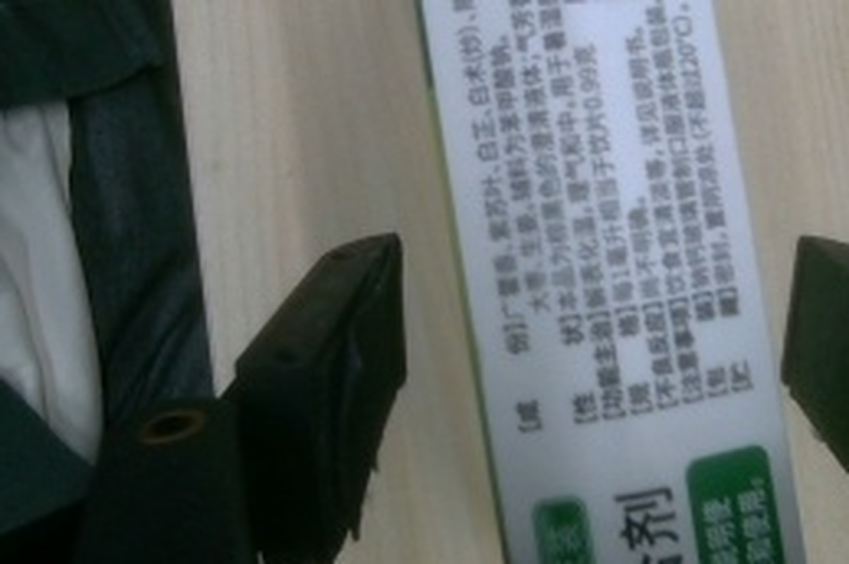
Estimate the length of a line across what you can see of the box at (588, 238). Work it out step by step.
True size ≈ 2.7 cm
Endpoints: (465, 258), (750, 212)
Size in pixels = sqrt((750 - 465)^2 + (258 - 212)^2) = 289 px
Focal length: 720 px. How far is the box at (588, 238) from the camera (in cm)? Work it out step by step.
Depth = focal length * true size / size in pixels = 720 * 2.7 / 289 = 6.7 cm
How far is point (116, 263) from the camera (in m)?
0.237
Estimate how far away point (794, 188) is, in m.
0.163
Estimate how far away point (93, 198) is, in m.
0.234
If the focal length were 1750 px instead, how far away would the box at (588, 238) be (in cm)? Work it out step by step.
Depth = focal length * true size / size in pixels = 1750 * 2.7 / 289 = 16.3 cm
